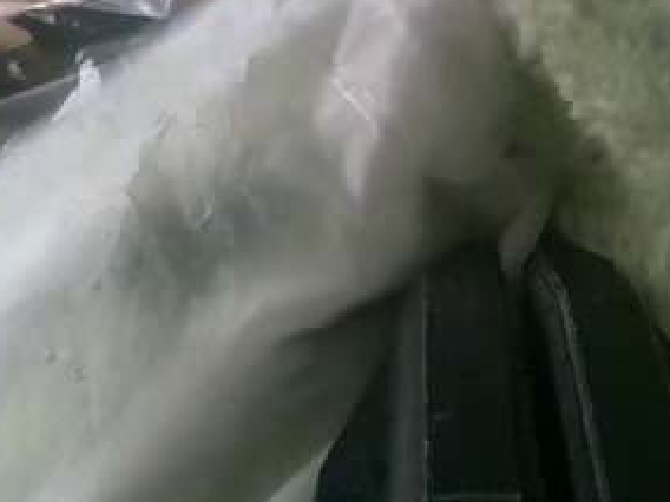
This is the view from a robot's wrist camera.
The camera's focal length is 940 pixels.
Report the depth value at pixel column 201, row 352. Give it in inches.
3.4
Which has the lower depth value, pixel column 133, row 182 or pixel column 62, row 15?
pixel column 133, row 182
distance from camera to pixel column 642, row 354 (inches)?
2.8
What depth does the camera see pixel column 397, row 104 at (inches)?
3.3
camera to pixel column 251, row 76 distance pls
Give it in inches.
3.6
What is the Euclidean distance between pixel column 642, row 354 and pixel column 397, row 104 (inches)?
1.2
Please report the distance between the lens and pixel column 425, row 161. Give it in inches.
3.3
